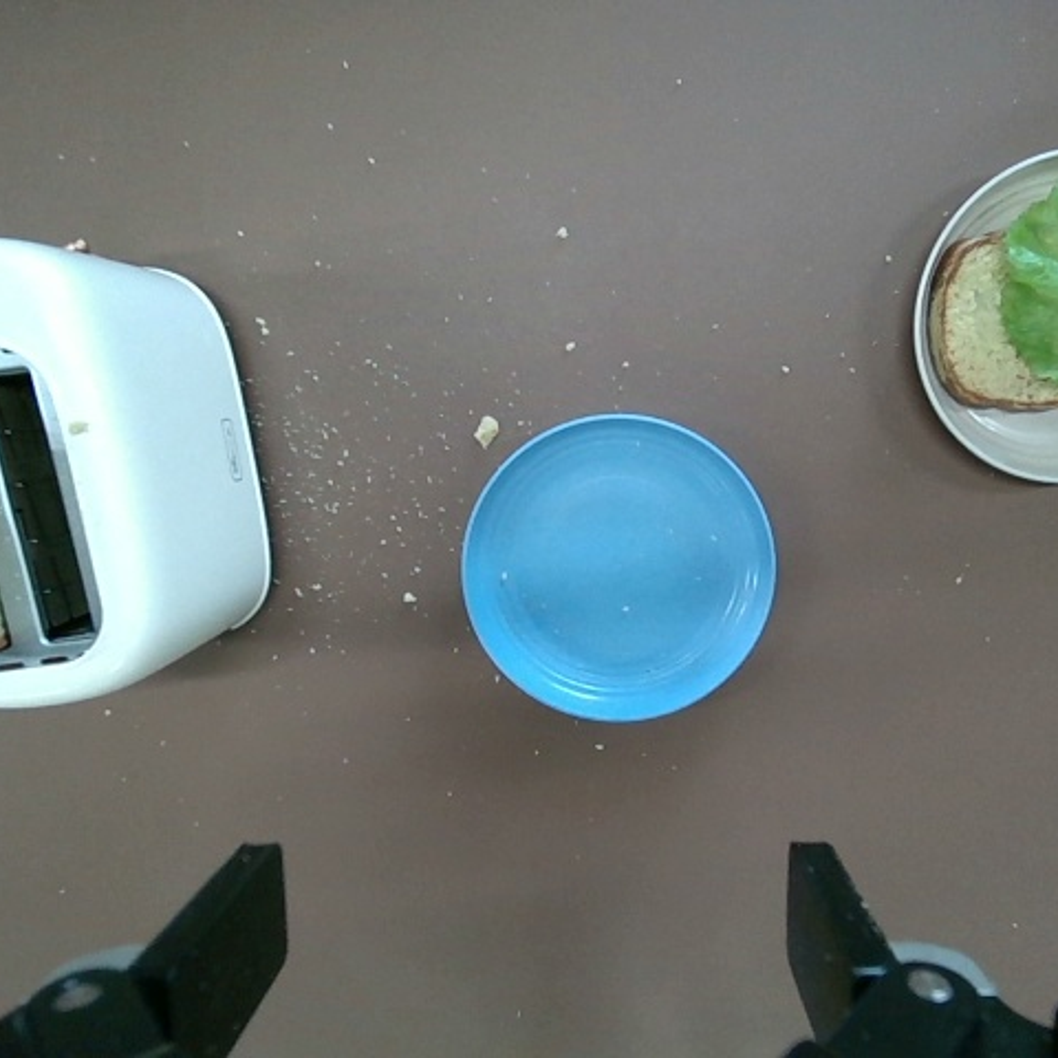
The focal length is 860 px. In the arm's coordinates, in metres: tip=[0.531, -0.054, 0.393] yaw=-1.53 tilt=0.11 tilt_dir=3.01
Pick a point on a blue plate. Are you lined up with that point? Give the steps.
Blue plate: at (618, 545)
Going straight down, the gripper lands at: (589, 516)
Offset right in the image ≈ 0.018 m
Offset up in the image ≈ -0.020 m
Image right, in the arm's axes = (cos(yaw), sin(yaw)) = (cos(-1.53), sin(-1.53)) = (0.041, -0.999)
Image up, in the arm's axes = (-sin(yaw), cos(yaw)) = (0.999, 0.041)
Move = offset right · image right + offset up · image up = 0.018 · (0.041, -0.999) + (-0.020) · (0.999, 0.041) = (-0.019, -0.019) m
Target = tip + move = (0.531, -0.054) + (-0.019, -0.019) = (0.512, -0.073) m
Length of the move = √((-0.019)² + (-0.019)²) = 0.027 m
Lined up (within 0.02 m)? 0.027 ≥ 0.02, so no
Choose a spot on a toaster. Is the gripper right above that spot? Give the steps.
Toaster: at (80, 369)
Going straight down, the gripper lands at: (589, 516)
Offset right in the image ≈ -0.226 m
Offset up in the image ≈ 0.097 m
Image right, in the arm's axes = (cos(yaw), sin(yaw)) = (cos(-1.53), sin(-1.53)) = (0.041, -0.999)
Image up, in the arm's axes = (-sin(yaw), cos(yaw)) = (0.999, 0.041)
Move = offset right · image right + offset up · image up = -0.226 · (0.041, -0.999) + 0.097 · (0.999, 0.041) = (0.088, 0.230) m
Target = tip + move = (0.531, -0.054) + (0.088, 0.230) = (0.619, 0.176) m
Length of the move = √(0.088² + 0.230²) = 0.246 m
Lined up (within 0.02 m)? 0.246 ≥ 0.02, so no
